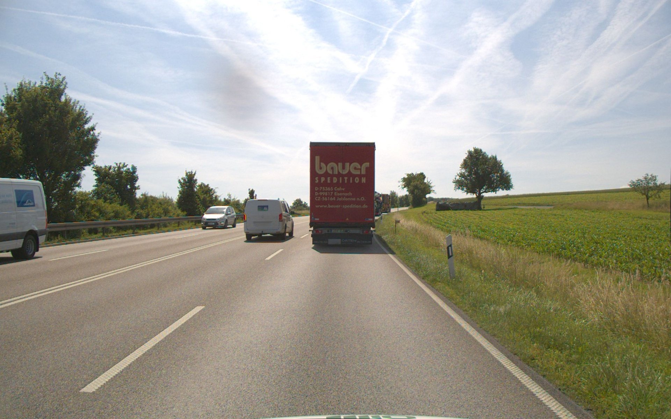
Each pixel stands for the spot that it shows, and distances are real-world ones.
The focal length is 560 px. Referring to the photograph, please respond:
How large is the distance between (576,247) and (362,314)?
18825 mm

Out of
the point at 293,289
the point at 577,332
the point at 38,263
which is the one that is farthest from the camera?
the point at 38,263

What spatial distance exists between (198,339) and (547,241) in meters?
26.2

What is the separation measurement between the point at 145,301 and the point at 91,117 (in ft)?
86.1

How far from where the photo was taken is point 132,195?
4118 centimetres

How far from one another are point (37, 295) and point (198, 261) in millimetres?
6208

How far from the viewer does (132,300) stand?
31.2 feet

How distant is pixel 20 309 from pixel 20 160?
19946mm

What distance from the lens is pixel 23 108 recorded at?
96.1 ft

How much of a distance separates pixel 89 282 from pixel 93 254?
849 centimetres

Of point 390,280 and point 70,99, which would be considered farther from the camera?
point 70,99

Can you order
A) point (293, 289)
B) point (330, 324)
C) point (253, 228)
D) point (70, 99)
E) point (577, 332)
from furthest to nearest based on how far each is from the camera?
1. point (70, 99)
2. point (253, 228)
3. point (293, 289)
4. point (330, 324)
5. point (577, 332)

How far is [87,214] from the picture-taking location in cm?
3370

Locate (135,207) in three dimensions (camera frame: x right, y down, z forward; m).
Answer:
(-14.78, 0.10, 40.52)

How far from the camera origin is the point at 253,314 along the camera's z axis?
26.8 ft

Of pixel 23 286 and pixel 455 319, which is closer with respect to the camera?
pixel 455 319

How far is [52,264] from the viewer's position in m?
15.7

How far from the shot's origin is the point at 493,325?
738cm

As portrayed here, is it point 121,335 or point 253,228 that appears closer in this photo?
point 121,335

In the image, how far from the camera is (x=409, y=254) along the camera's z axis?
17.4 m

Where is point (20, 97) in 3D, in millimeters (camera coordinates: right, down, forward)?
(-16633, -5383, 29249)

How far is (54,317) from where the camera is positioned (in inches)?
311

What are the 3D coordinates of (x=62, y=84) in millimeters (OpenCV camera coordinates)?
(-15077, -6259, 30477)
